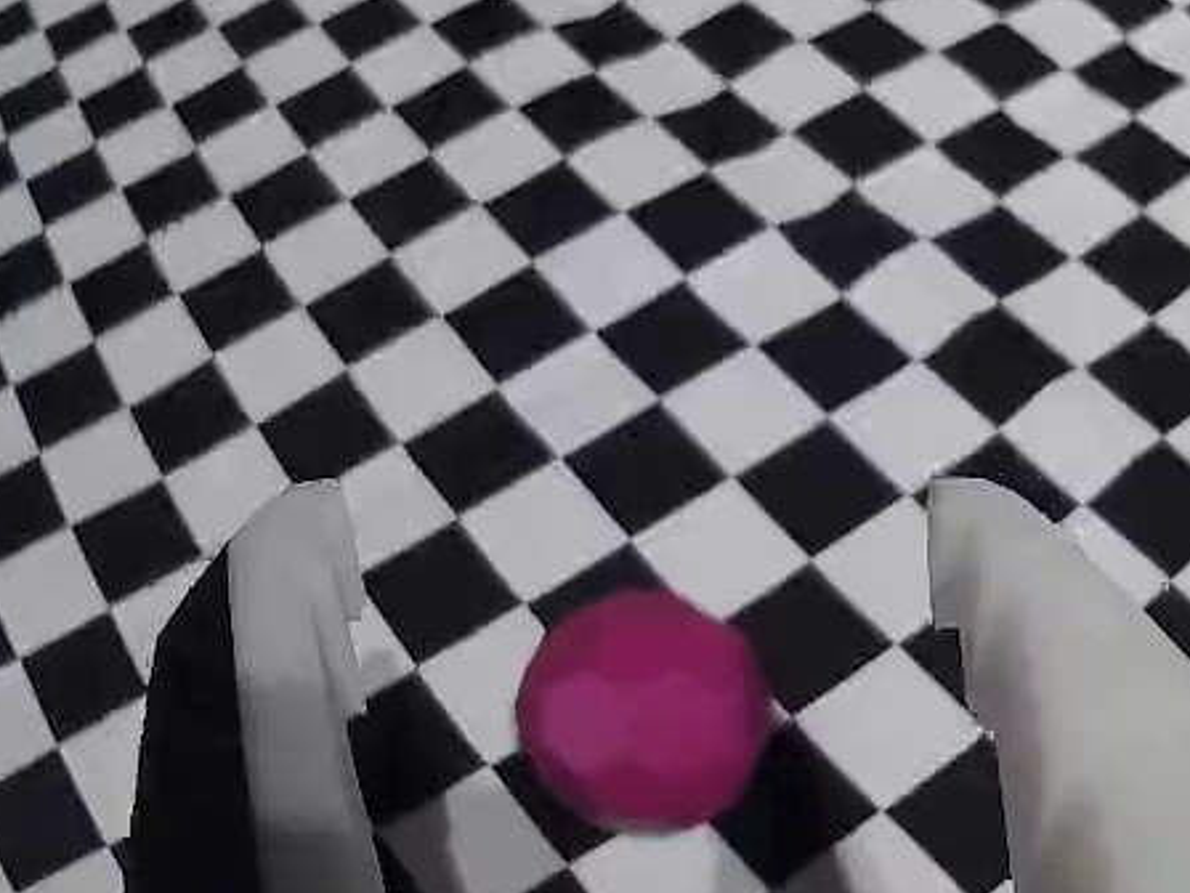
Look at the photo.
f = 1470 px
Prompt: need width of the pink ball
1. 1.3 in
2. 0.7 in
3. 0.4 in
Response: 1

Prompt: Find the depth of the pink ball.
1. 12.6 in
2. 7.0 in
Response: 2

